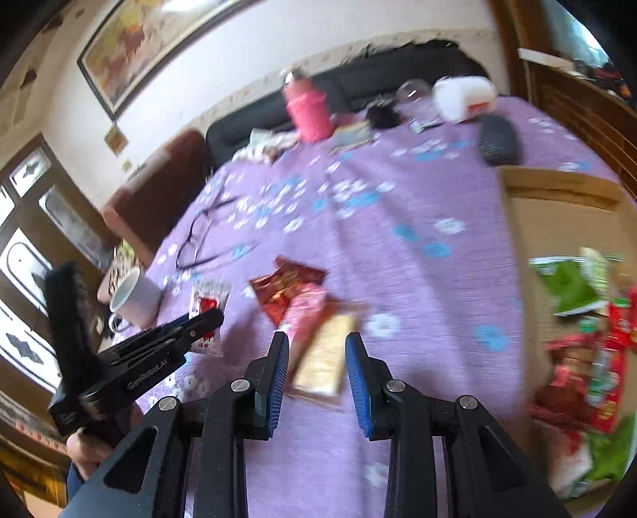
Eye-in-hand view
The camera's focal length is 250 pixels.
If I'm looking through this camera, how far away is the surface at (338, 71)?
Roughly 1.038 m from the viewpoint.
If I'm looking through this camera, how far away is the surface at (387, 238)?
Roughly 0.228 m from the viewpoint.
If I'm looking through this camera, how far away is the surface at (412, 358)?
Roughly 0.157 m from the viewpoint.
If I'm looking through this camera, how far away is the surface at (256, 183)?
Roughly 0.466 m from the viewpoint.
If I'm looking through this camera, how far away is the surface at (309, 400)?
Roughly 0.168 m from the viewpoint.
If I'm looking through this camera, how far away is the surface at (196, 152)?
Roughly 1.430 m from the viewpoint.
